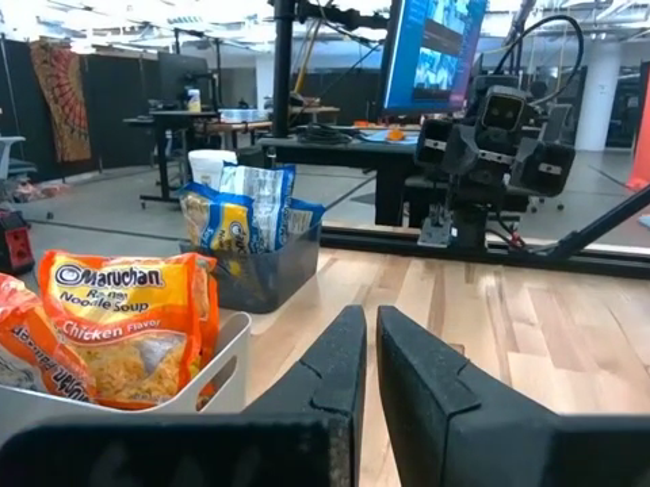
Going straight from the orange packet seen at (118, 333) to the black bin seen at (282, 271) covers 0.261 m.
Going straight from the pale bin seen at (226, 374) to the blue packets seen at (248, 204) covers 0.225 m.
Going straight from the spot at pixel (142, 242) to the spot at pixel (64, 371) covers 3.414 m.
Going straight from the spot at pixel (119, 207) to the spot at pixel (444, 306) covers 4.472 m.
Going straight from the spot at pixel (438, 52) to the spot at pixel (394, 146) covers 0.274 m.
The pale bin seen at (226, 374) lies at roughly 0.326 m from the camera.
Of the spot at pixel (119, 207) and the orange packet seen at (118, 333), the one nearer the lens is the orange packet seen at (118, 333).
